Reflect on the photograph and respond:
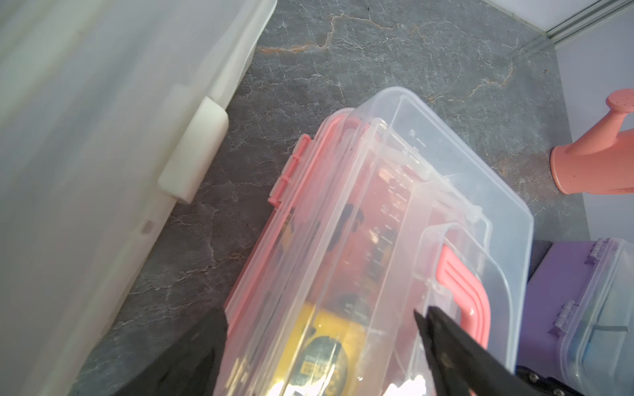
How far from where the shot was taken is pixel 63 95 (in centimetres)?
5.8

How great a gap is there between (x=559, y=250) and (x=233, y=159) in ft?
1.725

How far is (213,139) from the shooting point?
115 mm

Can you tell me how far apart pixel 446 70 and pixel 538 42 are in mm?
354

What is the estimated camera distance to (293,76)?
0.226m

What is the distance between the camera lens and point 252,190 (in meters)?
0.196

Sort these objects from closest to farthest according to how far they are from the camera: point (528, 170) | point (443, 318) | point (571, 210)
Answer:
point (443, 318)
point (528, 170)
point (571, 210)

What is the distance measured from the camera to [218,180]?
18.6cm

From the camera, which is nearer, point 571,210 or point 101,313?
point 101,313

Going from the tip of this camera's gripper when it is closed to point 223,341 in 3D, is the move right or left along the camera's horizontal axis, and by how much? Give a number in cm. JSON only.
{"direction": "left", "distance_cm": 4.0}

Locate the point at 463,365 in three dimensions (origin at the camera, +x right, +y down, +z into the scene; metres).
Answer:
(0.045, 0.050, 0.069)

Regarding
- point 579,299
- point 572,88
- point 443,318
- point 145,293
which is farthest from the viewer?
point 572,88

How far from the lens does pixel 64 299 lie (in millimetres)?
78

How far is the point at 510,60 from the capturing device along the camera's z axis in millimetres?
421

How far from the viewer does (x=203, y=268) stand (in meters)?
0.174

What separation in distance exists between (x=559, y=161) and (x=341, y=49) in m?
0.479

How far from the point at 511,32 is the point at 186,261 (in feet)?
2.138

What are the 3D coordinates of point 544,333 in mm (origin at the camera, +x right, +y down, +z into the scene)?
(274, 157, 268)

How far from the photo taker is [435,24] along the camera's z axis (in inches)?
13.16

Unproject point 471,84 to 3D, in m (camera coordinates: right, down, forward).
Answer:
(0.246, -0.167, 0.357)

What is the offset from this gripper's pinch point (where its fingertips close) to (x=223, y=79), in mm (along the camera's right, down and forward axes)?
(-52, -110, 27)

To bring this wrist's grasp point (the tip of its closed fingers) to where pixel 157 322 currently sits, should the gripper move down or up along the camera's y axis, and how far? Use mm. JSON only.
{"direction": "down", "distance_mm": 35}

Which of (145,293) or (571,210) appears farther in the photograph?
(571,210)

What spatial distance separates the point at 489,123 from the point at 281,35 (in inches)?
13.85

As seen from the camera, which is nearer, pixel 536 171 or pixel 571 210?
pixel 536 171

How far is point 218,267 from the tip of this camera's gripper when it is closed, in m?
0.116

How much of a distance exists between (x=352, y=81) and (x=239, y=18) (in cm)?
15.9
